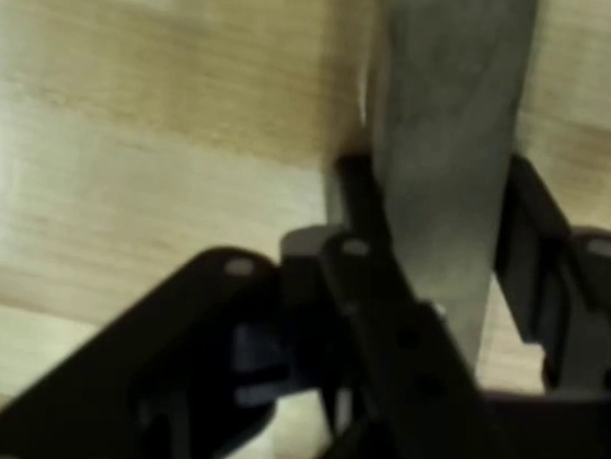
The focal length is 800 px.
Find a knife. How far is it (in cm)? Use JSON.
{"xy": [456, 66], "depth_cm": 14.4}
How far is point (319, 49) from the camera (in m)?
0.161
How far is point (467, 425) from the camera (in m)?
0.080
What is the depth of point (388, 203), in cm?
15.5
